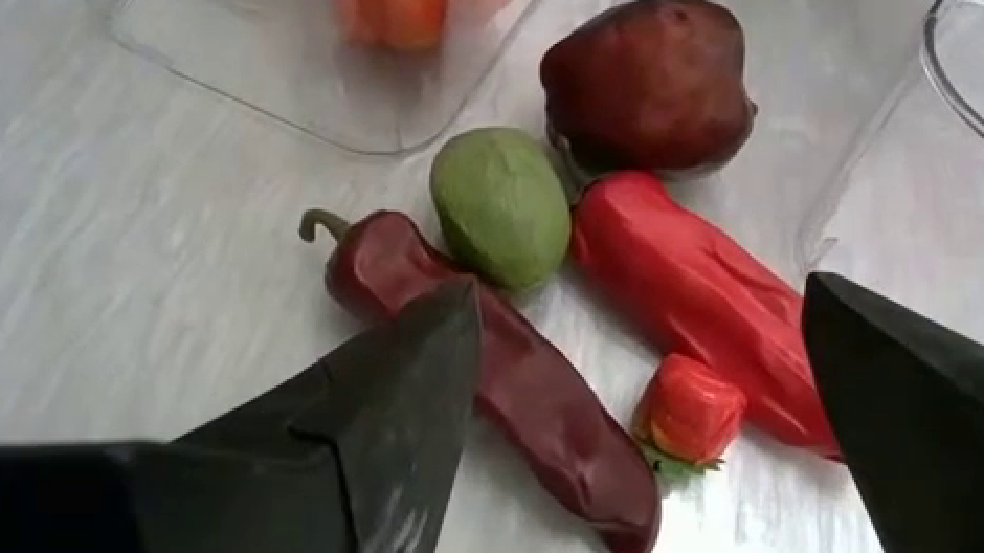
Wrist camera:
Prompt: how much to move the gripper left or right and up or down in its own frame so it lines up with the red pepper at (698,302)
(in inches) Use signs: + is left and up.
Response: -1.0, -2.1

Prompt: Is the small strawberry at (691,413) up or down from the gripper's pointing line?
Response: down

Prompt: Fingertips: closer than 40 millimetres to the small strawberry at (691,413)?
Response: No

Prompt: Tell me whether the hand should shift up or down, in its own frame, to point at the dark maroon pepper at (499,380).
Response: down

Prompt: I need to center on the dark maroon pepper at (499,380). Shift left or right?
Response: left

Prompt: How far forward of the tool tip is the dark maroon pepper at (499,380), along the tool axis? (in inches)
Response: 2.2

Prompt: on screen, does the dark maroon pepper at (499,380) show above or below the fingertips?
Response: Below

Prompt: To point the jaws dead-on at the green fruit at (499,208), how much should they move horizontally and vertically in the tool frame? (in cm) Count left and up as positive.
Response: 3.5, -2.2

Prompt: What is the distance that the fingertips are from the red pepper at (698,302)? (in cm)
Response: 10.9

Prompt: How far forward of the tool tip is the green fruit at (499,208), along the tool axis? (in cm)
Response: 9.5

